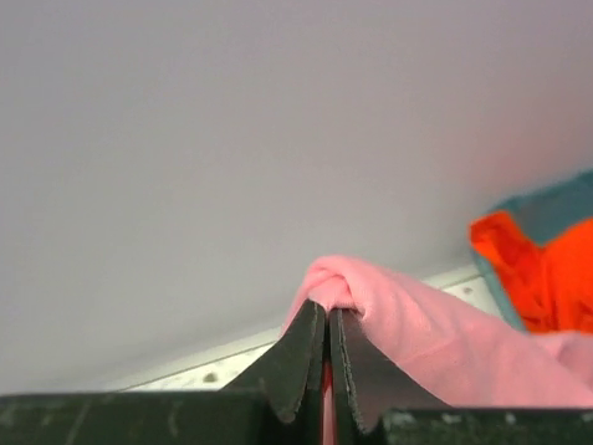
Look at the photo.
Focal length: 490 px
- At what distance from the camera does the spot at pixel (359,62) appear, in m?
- 0.450 m
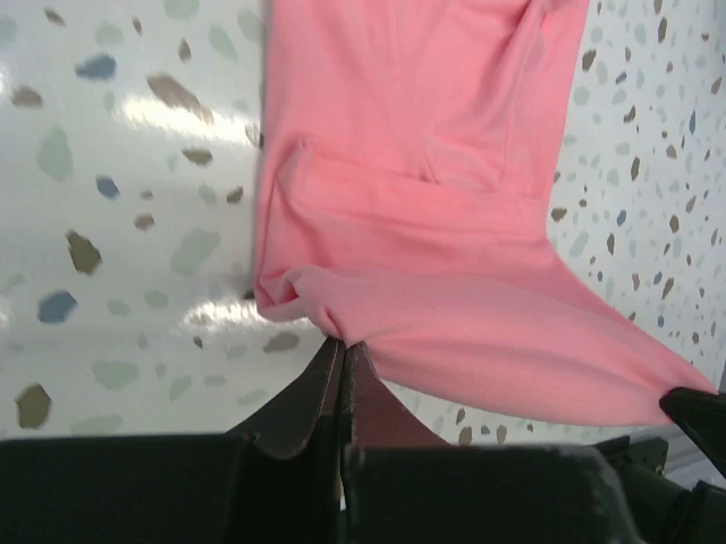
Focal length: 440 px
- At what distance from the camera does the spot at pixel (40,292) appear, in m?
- 0.186 m
